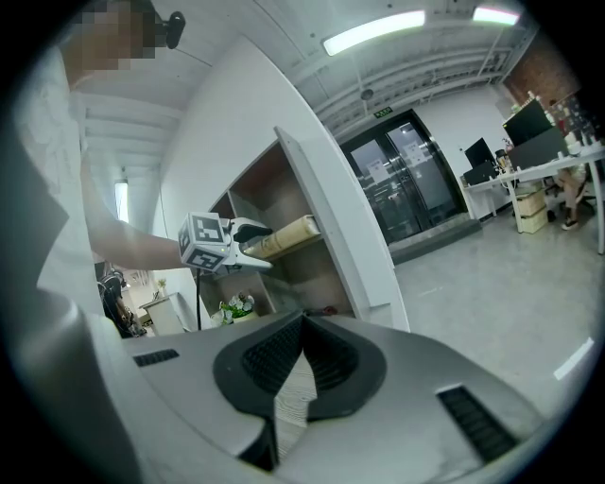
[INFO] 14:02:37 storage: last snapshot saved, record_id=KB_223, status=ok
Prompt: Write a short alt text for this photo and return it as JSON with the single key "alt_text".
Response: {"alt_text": "Fisheye wrist-camera view of an office, with a second gripper covered in black-and-white markers reaching into a shelving unit."}

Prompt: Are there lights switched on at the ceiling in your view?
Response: Yes, they're on.

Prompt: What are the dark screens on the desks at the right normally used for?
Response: They are normally used to display what a computer is doing.

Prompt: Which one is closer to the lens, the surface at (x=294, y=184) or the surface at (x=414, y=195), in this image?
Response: surface at (x=294, y=184)

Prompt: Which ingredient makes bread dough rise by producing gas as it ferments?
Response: Yeast

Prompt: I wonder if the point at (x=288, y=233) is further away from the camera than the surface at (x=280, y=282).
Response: no

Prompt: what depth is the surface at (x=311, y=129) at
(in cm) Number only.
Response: 42.3

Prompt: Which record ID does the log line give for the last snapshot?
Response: The record ID for the last snapshot is KB_223.

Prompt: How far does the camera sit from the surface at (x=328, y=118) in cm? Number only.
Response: 200.5

